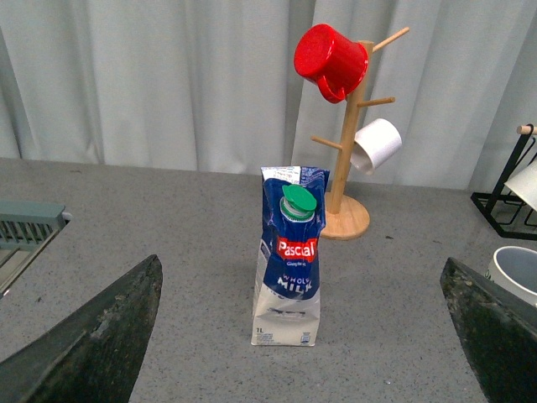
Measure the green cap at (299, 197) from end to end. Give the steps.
Real size ≈ 3.1 cm
Edges: (298, 219), (300, 185)
Size in pixels = sqrt((300 - 298)^2 + (219 - 185)^2) = 34 px
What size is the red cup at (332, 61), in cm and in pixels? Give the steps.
Real size ≈ 9.2 cm
Edges: (304, 36), (358, 85)
Size in pixels = sqrt((358 - 304)^2 + (85 - 36)^2) = 73 px
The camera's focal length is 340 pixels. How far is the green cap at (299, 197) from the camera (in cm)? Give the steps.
Depth = focal length * real size / size in pixels = 340 * 3.1 / 34 = 31.0 cm
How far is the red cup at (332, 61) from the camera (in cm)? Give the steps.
Depth = focal length * real size / size in pixels = 340 * 9.2 / 73 = 42.8 cm
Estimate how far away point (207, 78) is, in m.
0.626
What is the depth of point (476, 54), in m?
0.572
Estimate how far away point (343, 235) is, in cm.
55.3
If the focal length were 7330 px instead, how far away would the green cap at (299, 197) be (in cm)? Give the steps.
Depth = focal length * real size / size in pixels = 7330 * 3.1 / 34 = 668.3 cm
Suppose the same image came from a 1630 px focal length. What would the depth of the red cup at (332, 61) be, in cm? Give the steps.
Depth = focal length * real size / size in pixels = 1630 * 9.2 / 73 = 205.4 cm
